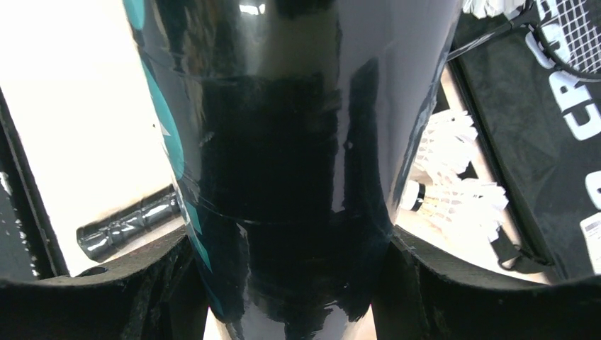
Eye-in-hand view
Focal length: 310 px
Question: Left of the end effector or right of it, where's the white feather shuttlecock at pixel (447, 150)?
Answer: Right

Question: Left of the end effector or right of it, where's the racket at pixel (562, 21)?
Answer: Right

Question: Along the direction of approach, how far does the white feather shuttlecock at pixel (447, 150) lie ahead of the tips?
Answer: 9.1 centimetres

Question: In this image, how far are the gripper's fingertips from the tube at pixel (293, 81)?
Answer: 10.3 centimetres

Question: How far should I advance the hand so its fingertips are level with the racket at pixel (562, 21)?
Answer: 22.1 centimetres

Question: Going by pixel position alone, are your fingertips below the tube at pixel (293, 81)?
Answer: Yes

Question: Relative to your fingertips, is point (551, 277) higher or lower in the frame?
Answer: Lower

